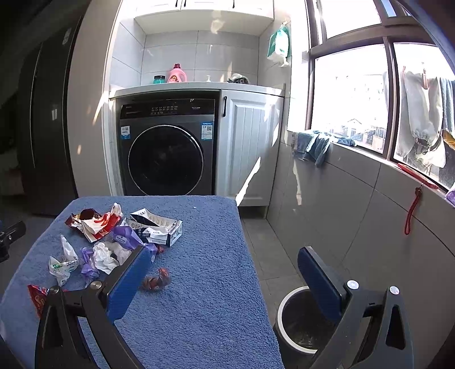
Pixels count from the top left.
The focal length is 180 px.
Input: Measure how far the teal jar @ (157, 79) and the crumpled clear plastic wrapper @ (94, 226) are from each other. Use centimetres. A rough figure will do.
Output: around 141 centimetres
